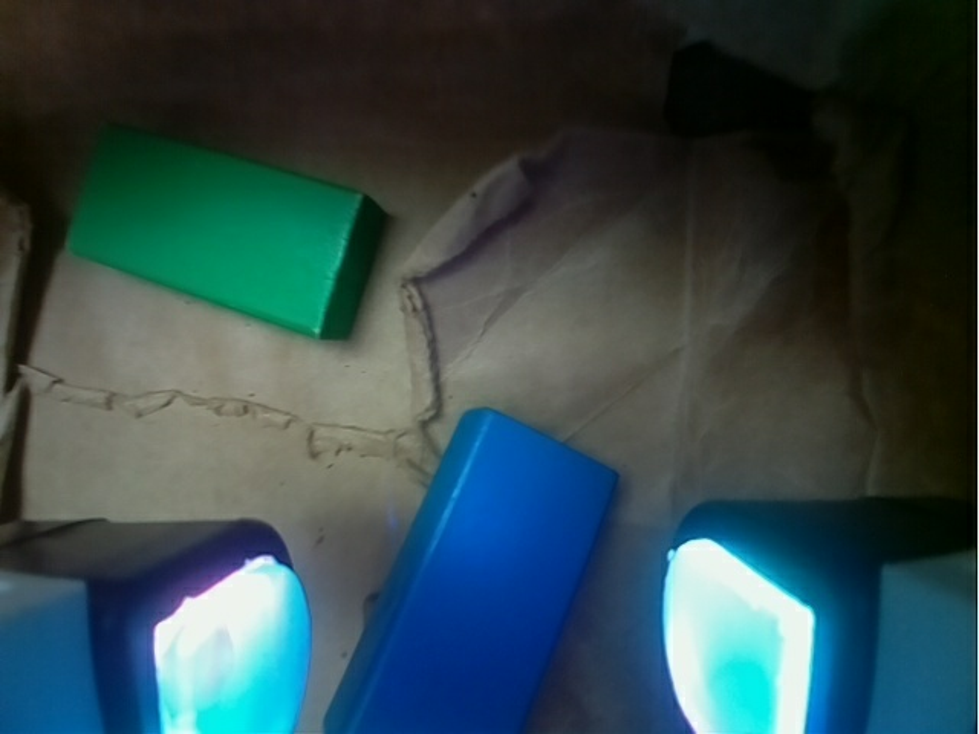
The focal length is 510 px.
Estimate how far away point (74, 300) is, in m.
0.12
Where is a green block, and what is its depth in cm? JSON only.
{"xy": [266, 243], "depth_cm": 9.6}
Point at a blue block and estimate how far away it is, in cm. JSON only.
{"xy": [456, 643], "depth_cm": 8.3}
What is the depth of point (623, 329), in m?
0.10
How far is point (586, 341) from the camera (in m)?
0.10
